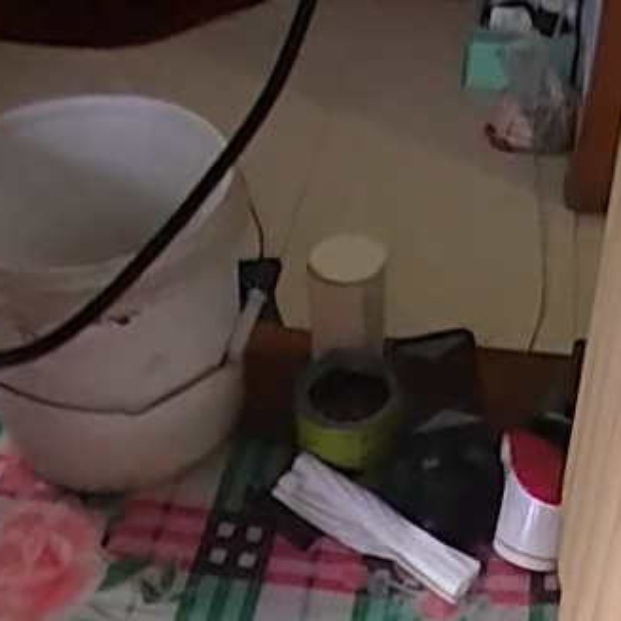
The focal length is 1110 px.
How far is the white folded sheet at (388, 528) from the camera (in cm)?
93.8
